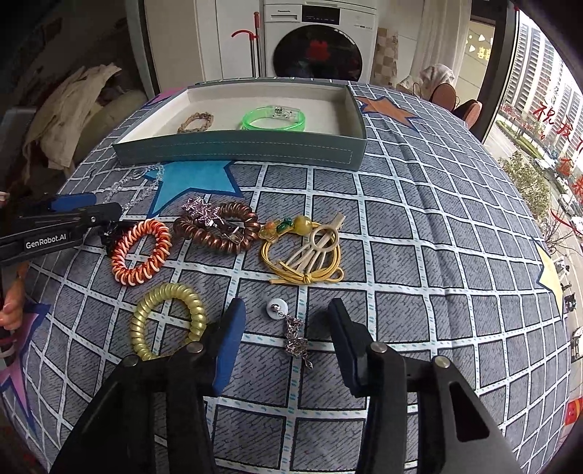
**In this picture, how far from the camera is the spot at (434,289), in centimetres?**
13.3 cm.

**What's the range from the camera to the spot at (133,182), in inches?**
7.9 in.

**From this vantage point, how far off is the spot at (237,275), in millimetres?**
140 mm.

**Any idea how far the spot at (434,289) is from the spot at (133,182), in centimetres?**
30.3 cm.

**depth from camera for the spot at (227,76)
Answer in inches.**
40.1 in.

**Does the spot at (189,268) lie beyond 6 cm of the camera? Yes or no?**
Yes.

